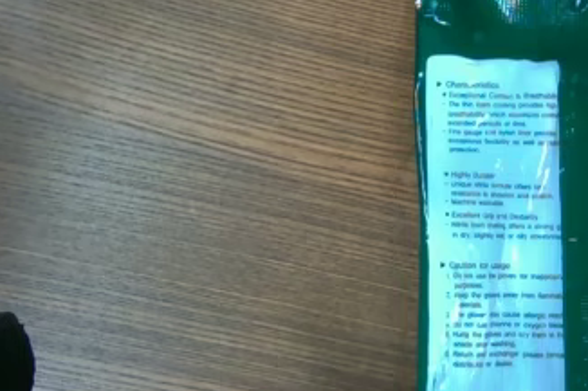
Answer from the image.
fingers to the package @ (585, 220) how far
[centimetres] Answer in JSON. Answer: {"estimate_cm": 15.7}
